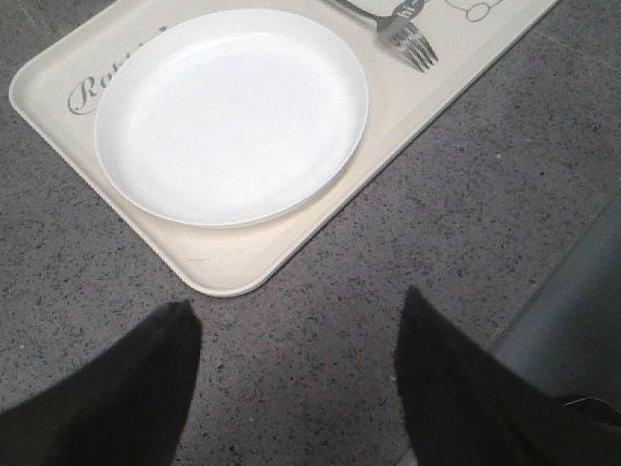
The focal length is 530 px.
### Would you say point (309,38) lies more than 800mm from where the camera is?
no

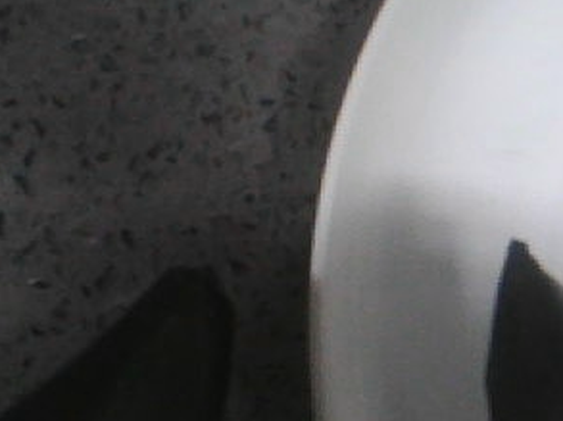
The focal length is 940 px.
### Would you say point (102,158) lies more than 60mm from where the camera is?
yes

